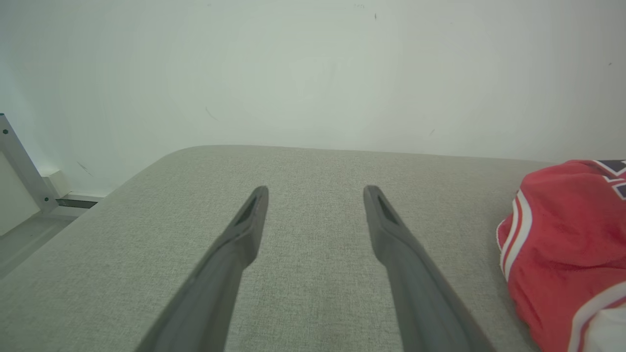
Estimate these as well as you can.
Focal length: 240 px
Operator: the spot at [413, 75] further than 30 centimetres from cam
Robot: yes
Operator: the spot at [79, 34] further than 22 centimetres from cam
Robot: yes
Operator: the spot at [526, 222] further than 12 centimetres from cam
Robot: yes
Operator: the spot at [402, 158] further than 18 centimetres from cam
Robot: yes
